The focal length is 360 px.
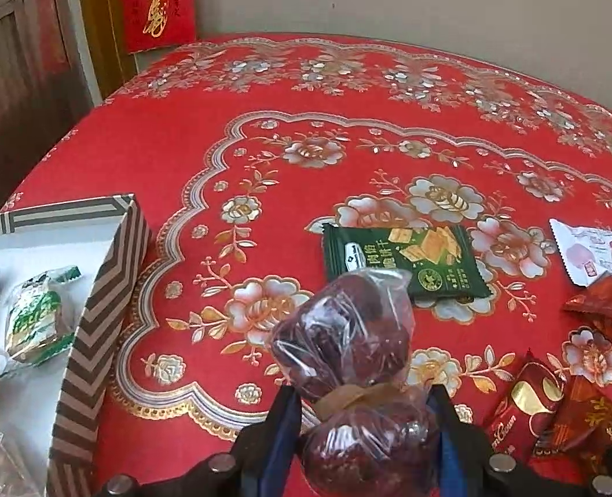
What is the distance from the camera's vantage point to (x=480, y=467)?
6.4cm

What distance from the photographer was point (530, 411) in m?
0.13

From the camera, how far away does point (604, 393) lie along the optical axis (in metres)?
0.14

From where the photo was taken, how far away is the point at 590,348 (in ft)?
0.53

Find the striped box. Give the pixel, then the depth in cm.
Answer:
(94, 310), 14.7 cm

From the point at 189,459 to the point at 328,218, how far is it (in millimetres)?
159

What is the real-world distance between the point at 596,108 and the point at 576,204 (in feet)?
1.26

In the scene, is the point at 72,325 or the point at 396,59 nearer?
the point at 72,325

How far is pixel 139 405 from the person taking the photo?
14.8cm

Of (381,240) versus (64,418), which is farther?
(381,240)

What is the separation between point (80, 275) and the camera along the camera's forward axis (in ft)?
0.65

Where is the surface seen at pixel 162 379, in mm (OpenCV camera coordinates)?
(-73, 61, 158)

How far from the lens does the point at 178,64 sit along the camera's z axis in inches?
17.70

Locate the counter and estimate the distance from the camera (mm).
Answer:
(424,96), 362 mm

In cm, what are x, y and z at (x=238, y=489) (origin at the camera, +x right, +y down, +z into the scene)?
(-1.8, 5.4, 6.7)

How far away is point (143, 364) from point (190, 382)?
2.9 cm

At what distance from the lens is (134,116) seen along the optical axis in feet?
1.13

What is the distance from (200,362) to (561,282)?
229mm
